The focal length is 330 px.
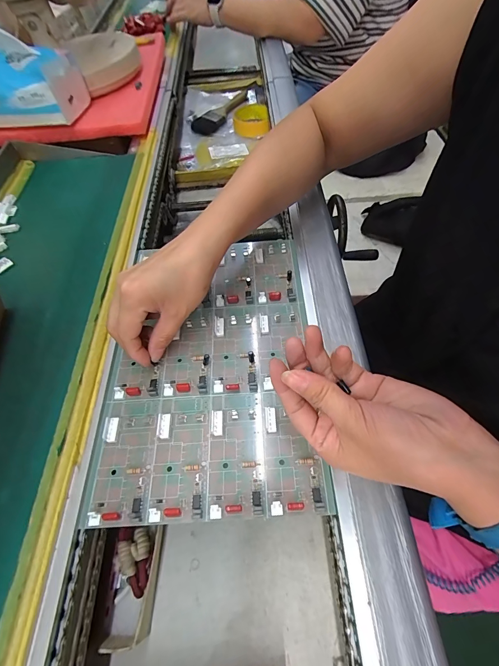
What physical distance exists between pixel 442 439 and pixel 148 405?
0.744 ft

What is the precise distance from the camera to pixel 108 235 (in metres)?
0.399

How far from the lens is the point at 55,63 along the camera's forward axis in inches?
17.60

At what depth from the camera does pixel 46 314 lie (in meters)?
0.341

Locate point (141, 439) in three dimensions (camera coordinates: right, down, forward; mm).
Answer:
(-90, 89, 278)

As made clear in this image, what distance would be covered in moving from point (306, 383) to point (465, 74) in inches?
9.44

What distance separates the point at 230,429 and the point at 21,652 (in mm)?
179

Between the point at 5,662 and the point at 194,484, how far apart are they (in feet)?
0.452

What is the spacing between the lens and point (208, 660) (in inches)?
10.87

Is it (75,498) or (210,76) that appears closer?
(75,498)

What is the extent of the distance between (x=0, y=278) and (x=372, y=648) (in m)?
0.466

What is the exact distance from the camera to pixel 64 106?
1.547 ft

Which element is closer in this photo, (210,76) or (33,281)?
(33,281)

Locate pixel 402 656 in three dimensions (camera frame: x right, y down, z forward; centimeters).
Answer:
(8.7, 18.4, 18.7)

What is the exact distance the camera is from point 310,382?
0.713ft

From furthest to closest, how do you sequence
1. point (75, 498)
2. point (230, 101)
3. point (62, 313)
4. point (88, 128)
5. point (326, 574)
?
1. point (230, 101)
2. point (88, 128)
3. point (62, 313)
4. point (326, 574)
5. point (75, 498)

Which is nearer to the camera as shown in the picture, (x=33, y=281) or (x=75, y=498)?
(x=75, y=498)

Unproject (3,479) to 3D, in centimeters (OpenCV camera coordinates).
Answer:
(-18.6, 11.0, 25.5)

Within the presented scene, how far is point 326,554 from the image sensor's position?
0.309m

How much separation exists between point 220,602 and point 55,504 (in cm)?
17.1

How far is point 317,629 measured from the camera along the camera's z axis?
0.283 meters

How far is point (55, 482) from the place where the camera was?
0.252m

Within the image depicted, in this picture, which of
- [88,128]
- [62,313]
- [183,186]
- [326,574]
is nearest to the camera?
[326,574]
